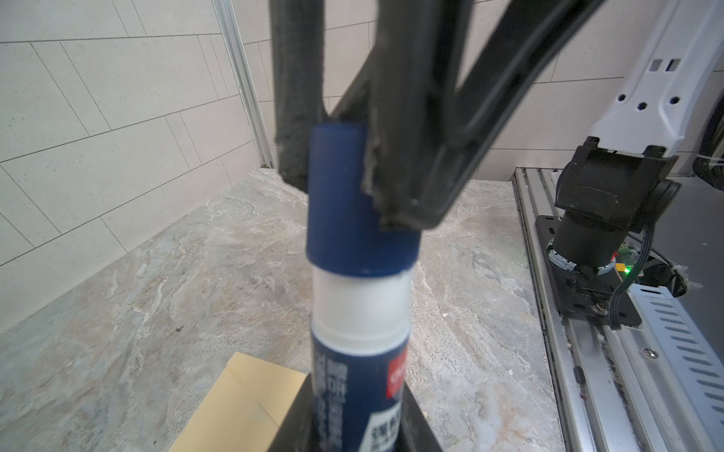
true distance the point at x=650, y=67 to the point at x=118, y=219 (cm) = 80.3
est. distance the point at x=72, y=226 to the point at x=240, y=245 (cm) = 29.9
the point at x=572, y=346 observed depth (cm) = 27.0
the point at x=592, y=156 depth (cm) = 26.7
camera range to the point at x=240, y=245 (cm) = 48.4
